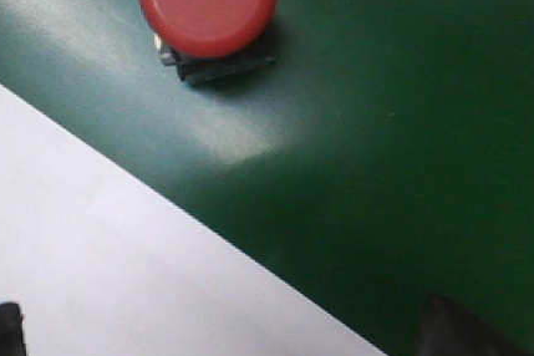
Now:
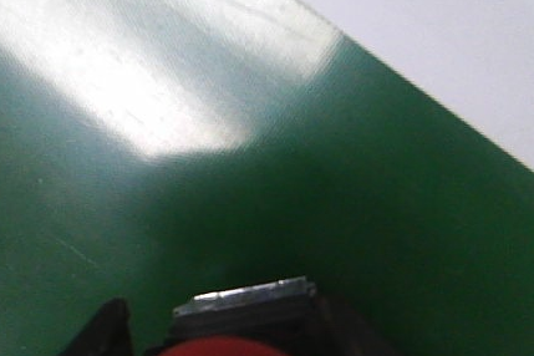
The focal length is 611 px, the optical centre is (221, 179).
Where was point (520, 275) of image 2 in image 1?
[528, 65]
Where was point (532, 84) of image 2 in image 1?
out of view
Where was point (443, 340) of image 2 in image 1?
[469, 117]
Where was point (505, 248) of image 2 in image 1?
[516, 45]
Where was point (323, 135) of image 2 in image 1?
out of view
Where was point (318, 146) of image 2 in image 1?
out of view
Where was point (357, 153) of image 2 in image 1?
out of view
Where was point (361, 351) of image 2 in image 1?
on the gripper
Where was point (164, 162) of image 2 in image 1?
out of view
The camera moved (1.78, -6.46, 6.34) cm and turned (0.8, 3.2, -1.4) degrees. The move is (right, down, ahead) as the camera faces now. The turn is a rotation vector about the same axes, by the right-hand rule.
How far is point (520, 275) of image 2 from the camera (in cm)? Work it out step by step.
In image 1: (528, 65)
Lens distortion: small
Without the rotation = (528, 65) rotated by (-0.8, -3.2, 1.4) degrees = (488, 84)
Parallax in y = 84 - 275 = -191 px
Pixels from centre = 84 - 179 = -95 px
Depth = (focal length * move down - pixels from centre * move ahead) / parallax = (611 * (-6.46) - (-95) * 6.34) / (-191) = (-3947.06 - (-602.3)) / (-191) = -3344.76 / (-191) = 17.5 cm
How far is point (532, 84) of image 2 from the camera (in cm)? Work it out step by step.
In image 1: out of view, so can't triangulate
Depth by eye ≈ 24.2 cm
